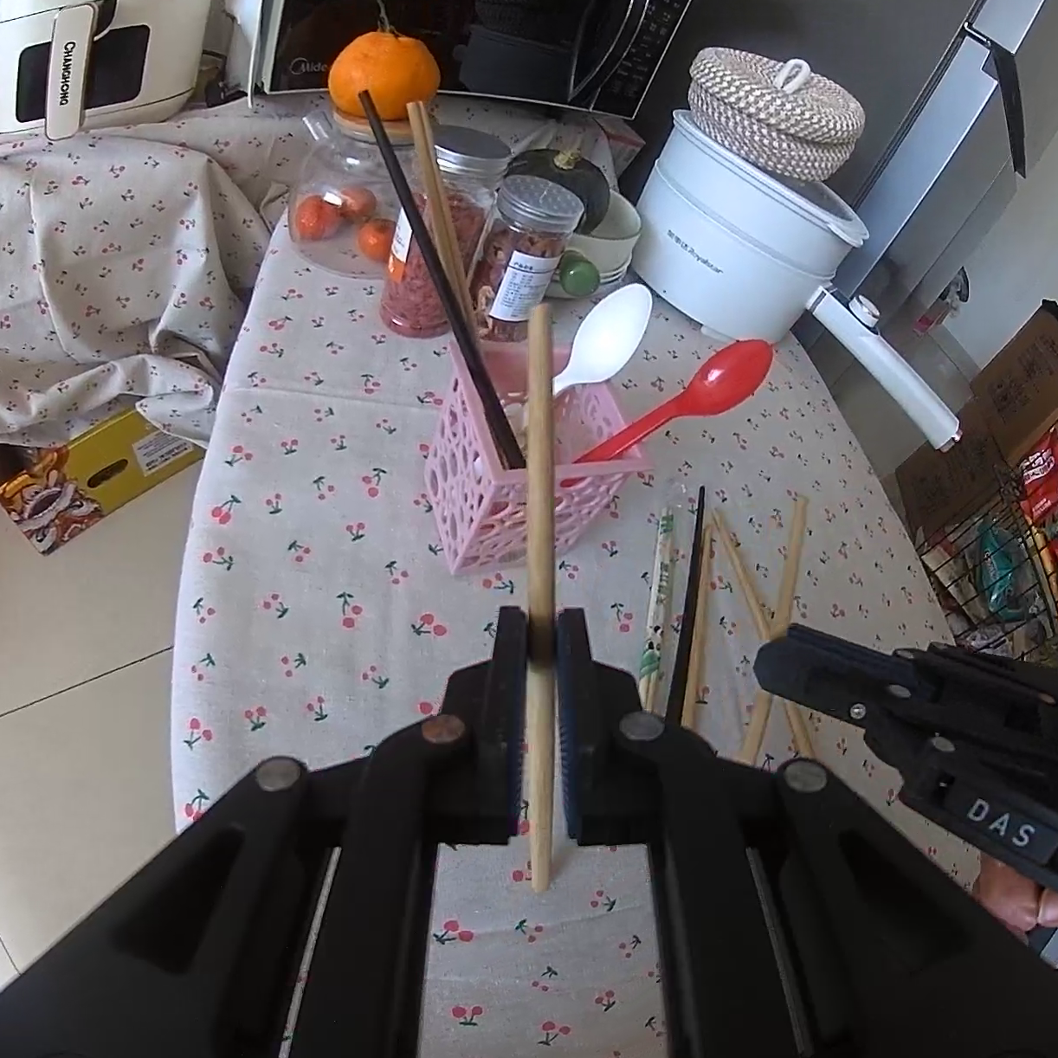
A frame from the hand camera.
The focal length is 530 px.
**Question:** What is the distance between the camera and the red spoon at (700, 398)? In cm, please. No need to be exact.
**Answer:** 20 centimetres

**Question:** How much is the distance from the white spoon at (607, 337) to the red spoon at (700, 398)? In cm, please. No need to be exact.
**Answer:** 6 centimetres

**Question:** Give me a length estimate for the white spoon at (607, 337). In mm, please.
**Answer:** 54 millimetres

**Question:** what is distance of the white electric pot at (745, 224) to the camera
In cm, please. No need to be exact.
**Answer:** 40 centimetres

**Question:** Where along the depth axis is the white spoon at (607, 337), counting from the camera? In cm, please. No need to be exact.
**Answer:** 24 centimetres

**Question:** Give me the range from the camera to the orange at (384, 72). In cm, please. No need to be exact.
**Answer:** 27 centimetres

